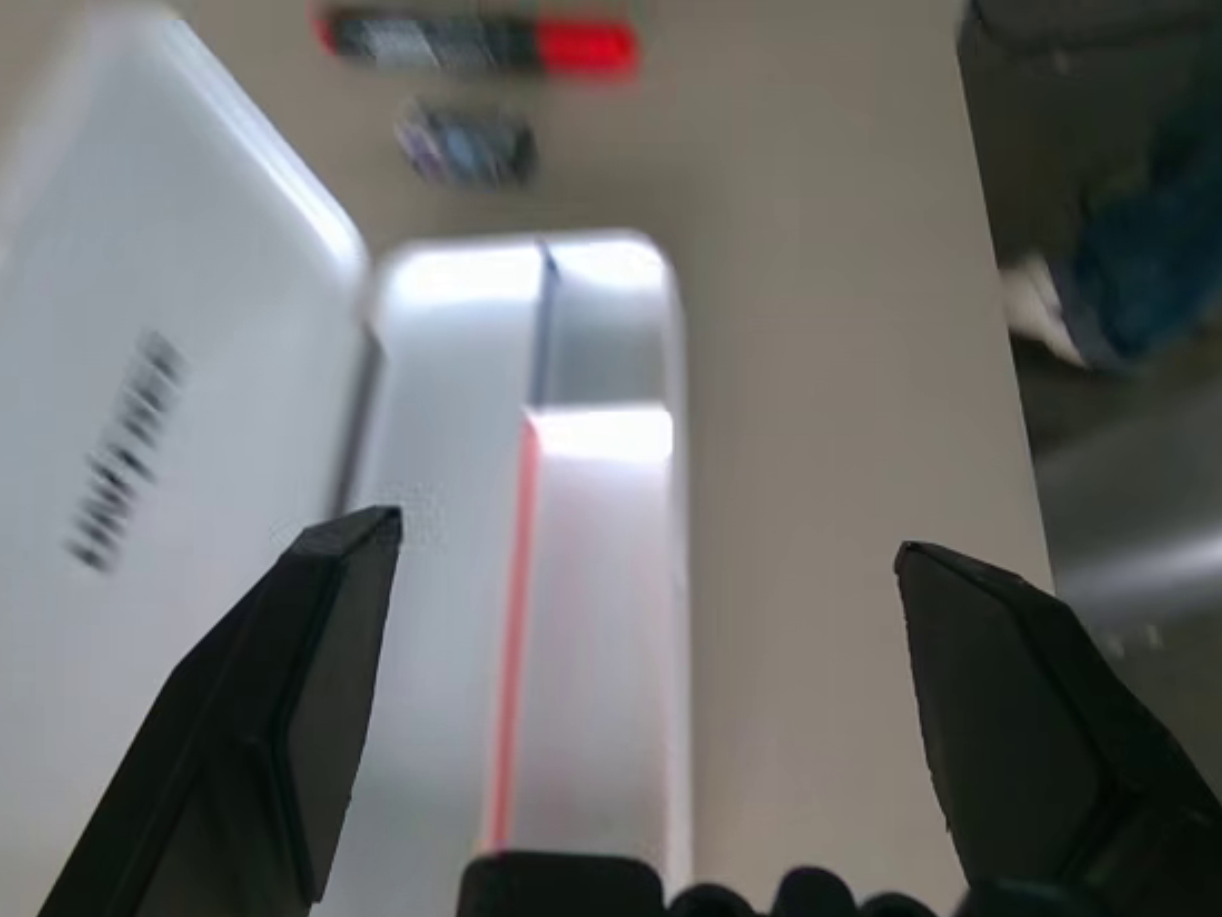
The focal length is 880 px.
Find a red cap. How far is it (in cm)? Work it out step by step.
Position in the image: (588, 47)
Edges: (537, 47), (635, 47)
Apparent size = 635 - 537 = 98 px
Real size ~ 3.5 cm
Distance = focal length * real size / apparent size = 880 * 3.5 / 98 = 31.4 cm
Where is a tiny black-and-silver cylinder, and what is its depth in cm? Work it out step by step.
Position in the image: (466, 143)
Edges: (398, 143), (538, 151)
Apparent size = sqrt((538 - 398)**2 + (151 - 143)**2) = 140 px
Real size ~ 4.8 cm
Distance = focal length * real size / apparent size = 880 * 4.8 / 140 = 30.2 cm
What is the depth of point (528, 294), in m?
0.257
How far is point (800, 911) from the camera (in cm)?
6.1
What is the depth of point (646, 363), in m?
0.246
